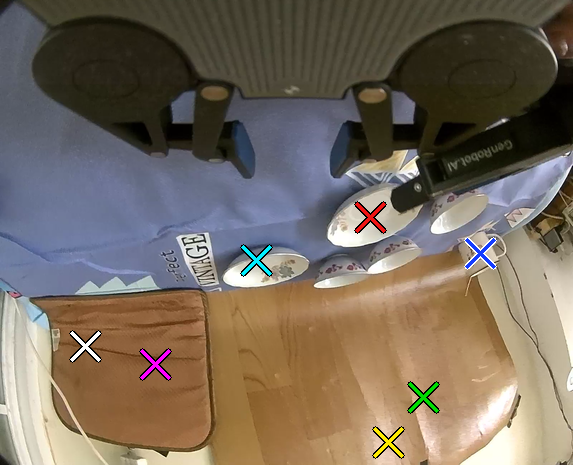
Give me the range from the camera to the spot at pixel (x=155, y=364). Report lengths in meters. 0.402 meters
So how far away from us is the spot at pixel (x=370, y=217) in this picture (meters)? 0.318 meters
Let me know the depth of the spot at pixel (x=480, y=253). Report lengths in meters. 0.507 meters
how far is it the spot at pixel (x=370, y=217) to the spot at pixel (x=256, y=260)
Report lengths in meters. 0.160 meters
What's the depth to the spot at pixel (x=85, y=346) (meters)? 0.379 meters
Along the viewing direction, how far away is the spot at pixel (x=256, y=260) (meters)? 0.362 meters
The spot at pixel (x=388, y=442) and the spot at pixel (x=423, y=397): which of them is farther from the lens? the spot at pixel (x=423, y=397)
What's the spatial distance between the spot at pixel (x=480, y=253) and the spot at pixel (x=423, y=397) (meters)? 0.350 meters
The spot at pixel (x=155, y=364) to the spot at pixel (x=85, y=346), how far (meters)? 0.167 meters
